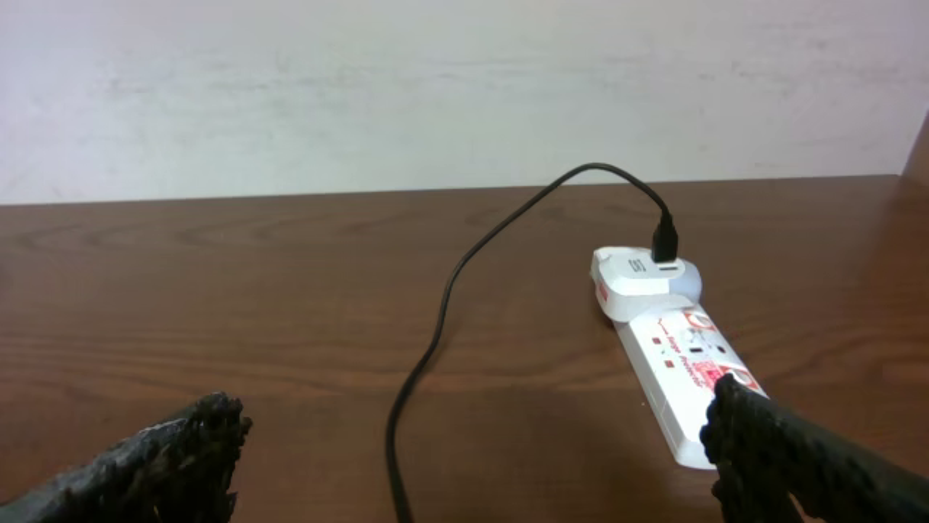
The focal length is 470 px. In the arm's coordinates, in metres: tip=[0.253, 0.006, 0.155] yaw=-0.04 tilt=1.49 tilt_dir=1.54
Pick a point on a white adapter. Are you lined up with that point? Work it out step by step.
White adapter: pixel (678, 350)
Where the gripper would land if lowered vertically: below the image
Error right in the image ≈ 0.135 m
Error up in the image ≈ 0.176 m
Image right, in the arm's axes = (cos(yaw), sin(yaw)) = (cos(-0.04), sin(-0.04)) = (0.999, -0.040)
Image up, in the arm's axes = (-sin(yaw), cos(yaw)) = (0.040, 0.999)
Move = error right * image right + error up * image up = 0.135 * (0.999, -0.040) + 0.176 * (0.040, 0.999) = (0.142, 0.170) m
Goal = tip + move = (0.253, 0.006) + (0.142, 0.170) = (0.395, 0.176) m
Distance to move = sqrt(0.142^2 + 0.170^2) = 0.222 m
Lined up (within 0.02 m)? 0.222 >= 0.02, so no
